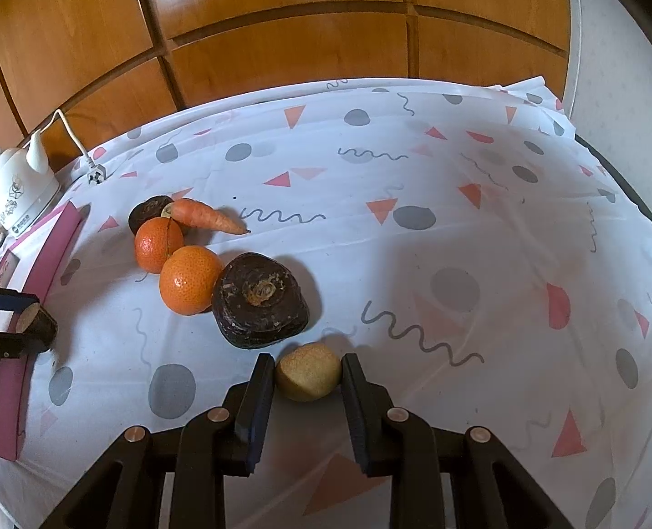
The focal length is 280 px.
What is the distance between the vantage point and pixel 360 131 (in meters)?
0.287

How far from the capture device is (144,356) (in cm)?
13.3

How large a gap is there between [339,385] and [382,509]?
0.060m

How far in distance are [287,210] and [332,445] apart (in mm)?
164

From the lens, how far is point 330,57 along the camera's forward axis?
1.152ft

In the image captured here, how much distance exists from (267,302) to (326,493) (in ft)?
0.299

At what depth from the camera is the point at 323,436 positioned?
0.102 m

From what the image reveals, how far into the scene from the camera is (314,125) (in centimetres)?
29.7

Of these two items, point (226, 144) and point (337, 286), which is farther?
point (226, 144)

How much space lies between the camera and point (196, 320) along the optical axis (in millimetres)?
148

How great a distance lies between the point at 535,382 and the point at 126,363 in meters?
0.231

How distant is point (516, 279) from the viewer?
150mm

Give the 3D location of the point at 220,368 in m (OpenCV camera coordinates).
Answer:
(-0.054, 0.052, 0.128)

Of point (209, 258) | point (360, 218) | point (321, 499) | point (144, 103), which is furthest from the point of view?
point (144, 103)

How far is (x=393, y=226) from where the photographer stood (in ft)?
0.617

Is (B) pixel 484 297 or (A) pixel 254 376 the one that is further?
(B) pixel 484 297

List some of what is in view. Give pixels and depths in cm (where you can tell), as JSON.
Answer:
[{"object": "carrot", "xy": [208, 216], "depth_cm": 18.3}, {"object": "white kettle", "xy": [17, 192]}, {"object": "small yellowish fruit", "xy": [308, 371], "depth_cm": 10.6}, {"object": "white patterned tablecloth", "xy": [404, 197], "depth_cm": 20.9}, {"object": "large dark root", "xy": [260, 298], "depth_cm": 13.0}, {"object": "smaller dark fruit", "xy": [148, 213]}]

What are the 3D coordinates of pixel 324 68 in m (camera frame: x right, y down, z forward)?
(0.004, -0.312, 0.364)
